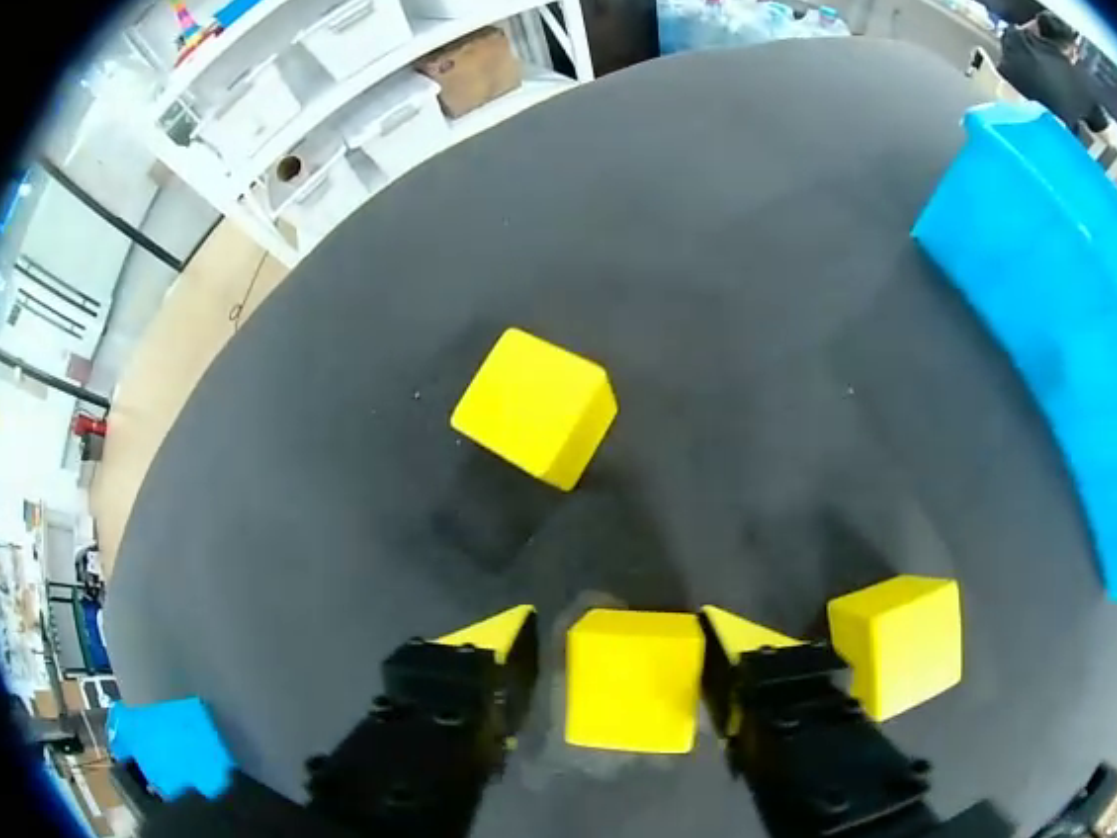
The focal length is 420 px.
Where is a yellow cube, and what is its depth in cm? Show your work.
Pixel: (538, 406)
Edges: (508, 459), (570, 353)
Apparent size = sqrt((570 - 508)^2 + (459 - 353)^2) = 123 px
Real size ≈ 3.0 cm
Depth = focal length * real size / apparent size = 420 * 3.0 / 123 = 10.2 cm
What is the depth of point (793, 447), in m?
0.119
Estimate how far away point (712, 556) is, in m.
0.115
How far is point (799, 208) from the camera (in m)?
0.138
